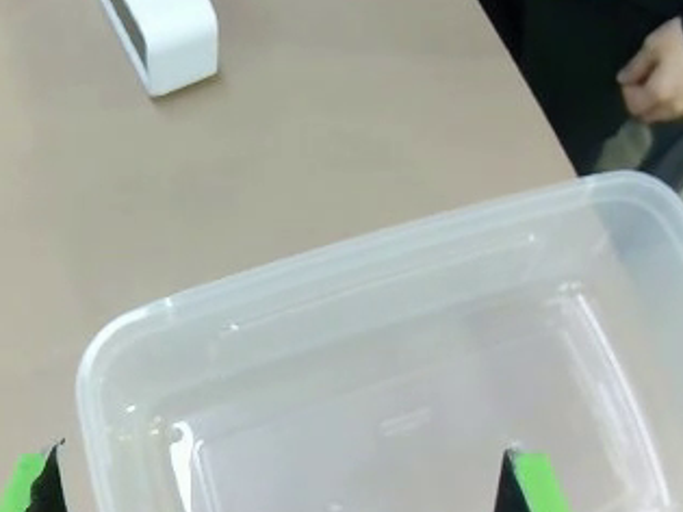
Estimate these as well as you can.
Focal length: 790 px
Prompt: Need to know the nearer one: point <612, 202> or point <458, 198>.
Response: Point <612, 202>.

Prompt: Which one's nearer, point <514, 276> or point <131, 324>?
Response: Point <131, 324>.

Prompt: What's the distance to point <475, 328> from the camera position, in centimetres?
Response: 46.6 cm.

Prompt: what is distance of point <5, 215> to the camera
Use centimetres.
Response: 46.2 cm.

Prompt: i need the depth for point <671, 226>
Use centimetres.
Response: 40.6 cm.

